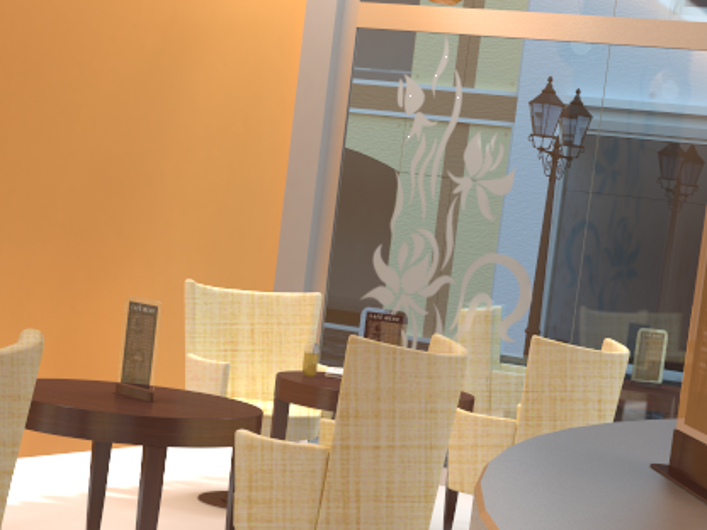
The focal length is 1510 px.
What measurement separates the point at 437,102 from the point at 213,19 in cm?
131

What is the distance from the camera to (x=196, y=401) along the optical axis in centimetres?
521

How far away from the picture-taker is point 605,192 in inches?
314

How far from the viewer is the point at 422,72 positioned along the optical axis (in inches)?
337

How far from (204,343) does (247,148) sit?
1.57 m

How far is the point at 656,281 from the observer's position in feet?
25.7

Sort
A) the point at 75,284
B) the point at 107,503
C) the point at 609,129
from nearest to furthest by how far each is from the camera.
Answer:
the point at 107,503
the point at 75,284
the point at 609,129

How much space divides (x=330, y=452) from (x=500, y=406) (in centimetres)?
388

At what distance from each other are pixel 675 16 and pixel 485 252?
5.33 feet

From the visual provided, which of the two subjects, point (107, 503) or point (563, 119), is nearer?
point (107, 503)

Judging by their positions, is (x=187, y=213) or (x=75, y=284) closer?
(x=75, y=284)

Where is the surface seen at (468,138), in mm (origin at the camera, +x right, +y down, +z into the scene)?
(638, -699, 8400)

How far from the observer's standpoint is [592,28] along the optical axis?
806 cm

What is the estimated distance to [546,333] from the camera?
8113 mm

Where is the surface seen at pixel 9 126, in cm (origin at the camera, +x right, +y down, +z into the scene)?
(-149, -60, 687)

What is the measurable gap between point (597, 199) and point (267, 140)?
1.91 meters

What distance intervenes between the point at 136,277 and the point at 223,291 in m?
0.58

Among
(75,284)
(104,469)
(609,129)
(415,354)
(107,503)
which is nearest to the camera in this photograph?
(415,354)

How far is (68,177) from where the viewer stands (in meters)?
7.24

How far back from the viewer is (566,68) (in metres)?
8.13

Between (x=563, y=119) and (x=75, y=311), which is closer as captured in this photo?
(x=75, y=311)

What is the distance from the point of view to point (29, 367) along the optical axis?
3.13 m

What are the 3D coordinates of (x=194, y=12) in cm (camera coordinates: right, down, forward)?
(-80, -128, 794)
